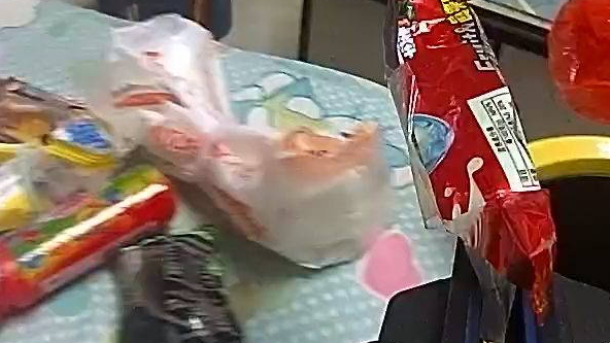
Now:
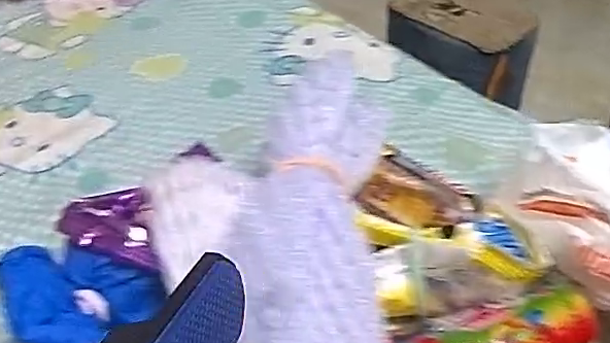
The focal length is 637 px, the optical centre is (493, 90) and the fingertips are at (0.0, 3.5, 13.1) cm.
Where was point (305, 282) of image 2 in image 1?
out of view
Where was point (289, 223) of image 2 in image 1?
out of view
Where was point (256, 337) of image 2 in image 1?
out of view
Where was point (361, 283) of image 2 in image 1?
out of view
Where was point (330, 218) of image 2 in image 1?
out of view
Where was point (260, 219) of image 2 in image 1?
out of view
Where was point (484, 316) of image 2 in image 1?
[75, 204]
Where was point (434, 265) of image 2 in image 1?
[33, 169]
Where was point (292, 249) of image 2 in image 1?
out of view
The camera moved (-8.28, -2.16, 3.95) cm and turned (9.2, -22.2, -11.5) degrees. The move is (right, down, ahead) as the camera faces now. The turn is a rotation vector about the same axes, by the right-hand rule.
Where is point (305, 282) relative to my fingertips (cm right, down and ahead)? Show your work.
Same point in image 1: out of view, so can't triangulate
Depth ≈ 17.1 cm
Right of the camera ≈ -5.4 cm
Down from the camera ≈ 5.5 cm
From the fingertips = (right, down, depth) - fingertips = (-5.4, 5.5, 17.1) - (0.0, 3.5, 13.1) = (-5.4, 2.0, 4.0) cm
Would the fingertips close on that exact spot? no
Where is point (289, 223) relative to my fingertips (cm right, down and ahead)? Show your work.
Same point in image 1: out of view, so can't triangulate
Depth ≈ 18.0 cm
Right of the camera ≈ -6.1 cm
Down from the camera ≈ 4.0 cm
From the fingertips = (right, down, depth) - fingertips = (-6.1, 4.0, 18.0) - (0.0, 3.5, 13.1) = (-6.1, 0.5, 4.9) cm
Would the fingertips close on that exact spot? no
